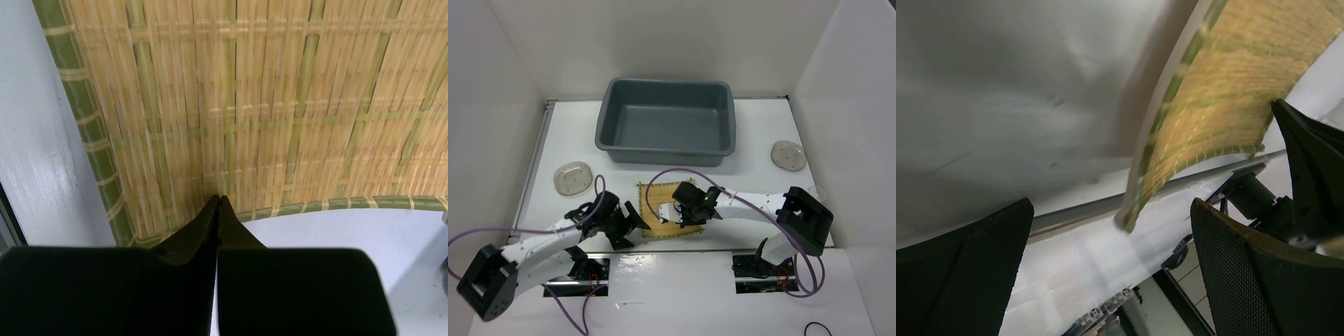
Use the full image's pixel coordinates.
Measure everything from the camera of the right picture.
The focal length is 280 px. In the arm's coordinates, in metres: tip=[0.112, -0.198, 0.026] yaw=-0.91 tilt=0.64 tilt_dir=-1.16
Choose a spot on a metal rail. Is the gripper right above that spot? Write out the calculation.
Metal rail: pixel (1078, 210)
Where the gripper would land: (1087, 173)
Offset right in the picture: about -0.012 m
Offset up in the picture: about -0.039 m
Picture right, in the arm's axes = (cos(yaw), sin(yaw)) = (cos(-0.91), sin(-0.91)) = (0.614, -0.790)
Picture up, in the arm's axes = (-sin(yaw), cos(yaw)) = (0.790, 0.614)
Move = offset right * picture right + offset up * picture up = -0.012 * (0.614, -0.790) + (-0.039) * (0.790, 0.614) = (-0.038, -0.014) m
Goal = tip + move = (0.112, -0.198) + (-0.038, -0.014) = (0.074, -0.212) m
Length of the move = sqrt((-0.038)^2 + (-0.014)^2) = 0.040 m
Lined up (within 0.02 m)? 0.040 >= 0.02, so no
